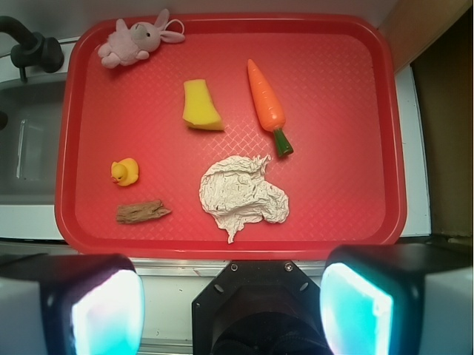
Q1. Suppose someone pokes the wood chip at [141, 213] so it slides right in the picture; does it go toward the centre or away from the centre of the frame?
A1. toward the centre

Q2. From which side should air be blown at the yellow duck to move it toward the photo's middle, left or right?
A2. left

